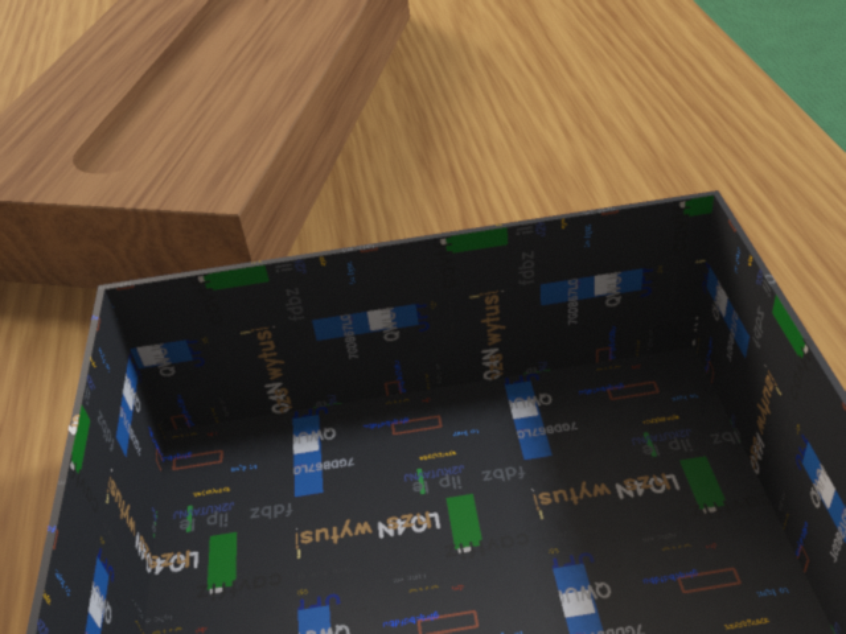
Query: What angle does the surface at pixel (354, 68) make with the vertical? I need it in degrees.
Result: 0 degrees
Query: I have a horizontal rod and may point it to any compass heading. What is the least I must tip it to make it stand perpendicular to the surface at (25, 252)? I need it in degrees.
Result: 0 degrees
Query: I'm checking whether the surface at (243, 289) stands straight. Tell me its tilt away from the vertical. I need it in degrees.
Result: 0 degrees
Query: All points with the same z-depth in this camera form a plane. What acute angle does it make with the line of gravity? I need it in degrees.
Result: 42 degrees
